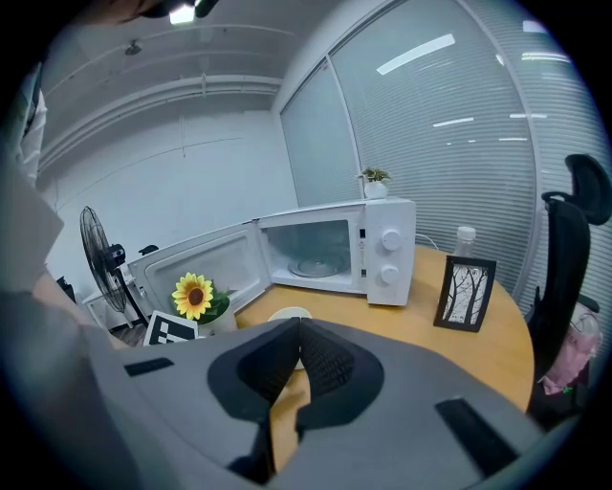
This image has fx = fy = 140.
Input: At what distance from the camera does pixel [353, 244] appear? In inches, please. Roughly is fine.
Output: About 13 in from the camera.
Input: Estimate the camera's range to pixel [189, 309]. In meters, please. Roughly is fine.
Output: Estimated at 0.22 m.
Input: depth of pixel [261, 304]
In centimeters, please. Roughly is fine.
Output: It's about 43 cm away.
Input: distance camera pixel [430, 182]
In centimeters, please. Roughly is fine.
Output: Looks like 63 cm.
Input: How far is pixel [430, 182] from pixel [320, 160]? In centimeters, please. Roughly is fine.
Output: They're about 103 cm apart.
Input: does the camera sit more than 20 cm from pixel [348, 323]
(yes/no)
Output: yes
